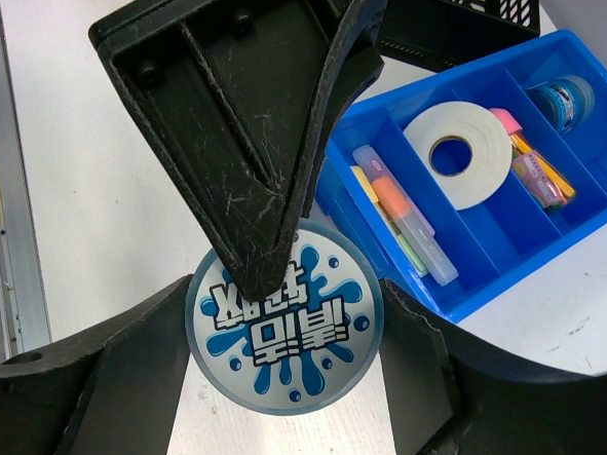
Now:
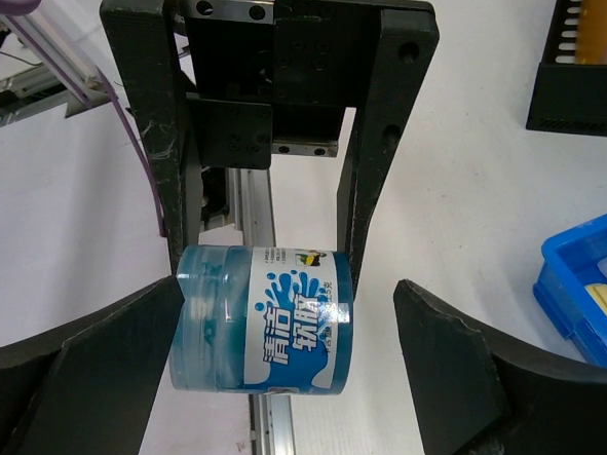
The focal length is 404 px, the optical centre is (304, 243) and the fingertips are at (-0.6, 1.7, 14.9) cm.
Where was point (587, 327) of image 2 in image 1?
[347, 195]
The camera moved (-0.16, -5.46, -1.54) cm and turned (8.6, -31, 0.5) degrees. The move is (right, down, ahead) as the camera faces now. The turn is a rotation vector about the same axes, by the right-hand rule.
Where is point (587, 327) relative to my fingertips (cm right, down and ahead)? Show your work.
In image 1: (347, 195)
Lens distortion: small
With the camera's turn undone = (347, 195) rotated by (-8.6, 31, -0.5) degrees = (608, 252)
Parallax in y = 252 - 327 = -75 px
Pixels from centre = 252 - 243 = 9 px
Depth = (focal length × move down - pixels from centre × move ahead) / parallax = (404 × (-5.46) - 9 × (-1.54)) / (-75) = (-2205.84 - (-13.86)) / (-75) = -2191.98 / (-75) = 29.2 cm
Right of the camera ≈ 20.8 cm
Down from the camera ≈ 6.2 cm
From the fingertips = (right, down, depth) - fingertips = (20.8, 6.2, 29.2) - (-0.6, 1.7, 14.9) = (21.4, 4.5, 14.3) cm
If I closed now, would that point be between the fingertips? no
